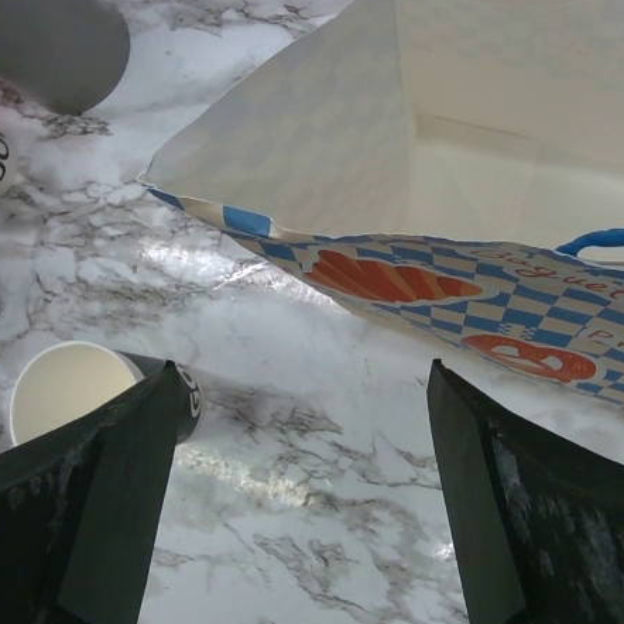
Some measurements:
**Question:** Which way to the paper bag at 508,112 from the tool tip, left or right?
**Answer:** Right

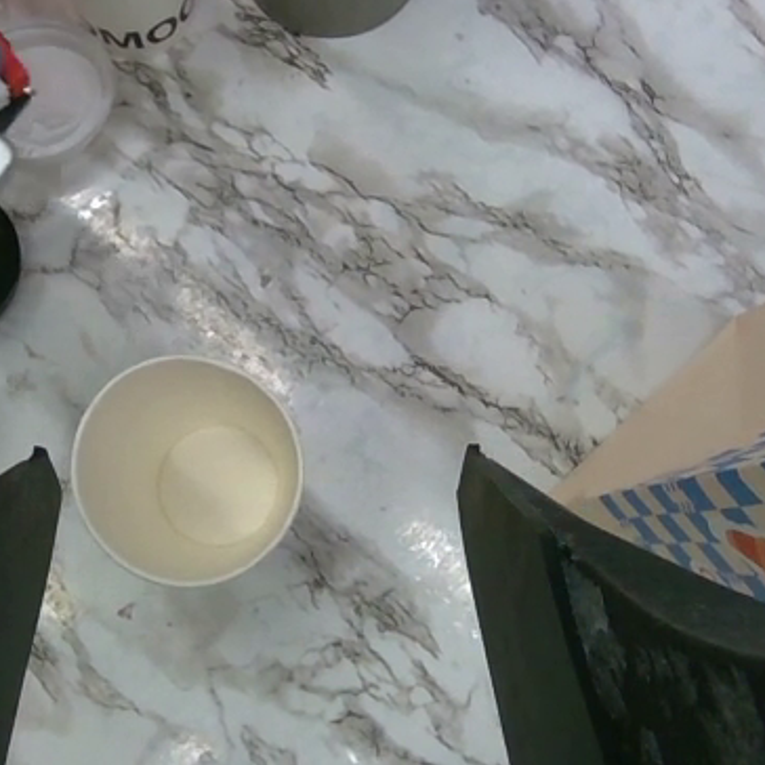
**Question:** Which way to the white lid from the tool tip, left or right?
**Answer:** Left

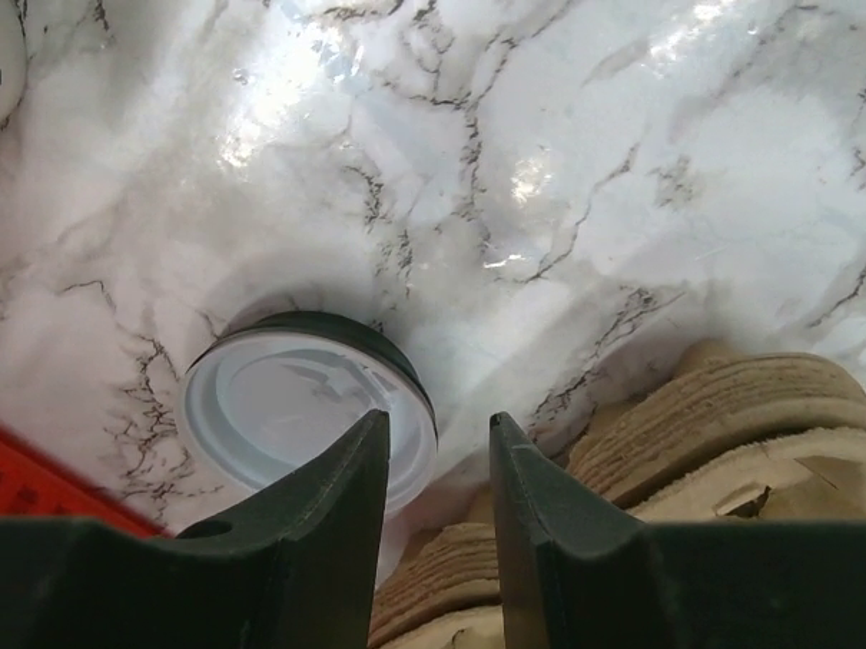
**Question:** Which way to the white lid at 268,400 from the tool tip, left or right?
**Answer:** Left

